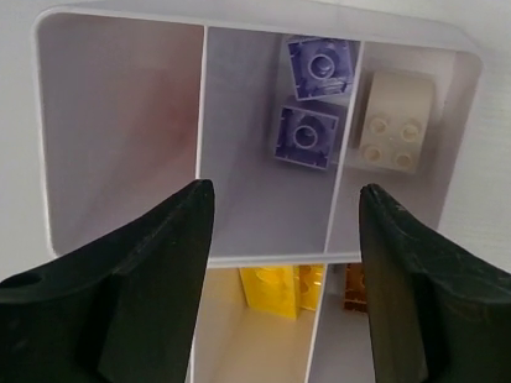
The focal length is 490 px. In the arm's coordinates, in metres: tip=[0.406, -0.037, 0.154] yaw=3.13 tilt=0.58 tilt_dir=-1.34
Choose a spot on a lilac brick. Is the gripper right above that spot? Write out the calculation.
Lilac brick: pixel (309, 124)
Going straight down, the gripper lands at: (325, 101)
Offset right in the picture ≈ -0.007 m
Offset up in the picture ≈ -0.012 m
Picture right, in the arm's axes = (cos(yaw), sin(yaw)) = (cos(3.13), sin(3.13)) = (-1.000, 0.012)
Picture up, in the arm's axes = (-sin(yaw), cos(yaw)) = (-0.012, -1.000)
Move = offset right · picture right + offset up · picture up = -0.007 · (-1.000, 0.012) + (-0.012) · (-0.012, -1.000) = (0.007, 0.012) m
Target = tip + move = (0.406, -0.037) + (0.007, 0.012) = (0.413, -0.025) m
Distance to move = √(0.007² + 0.012²) = 0.014 m
Lined up (within 0.02 m)? 0.014 < 0.02, so yes
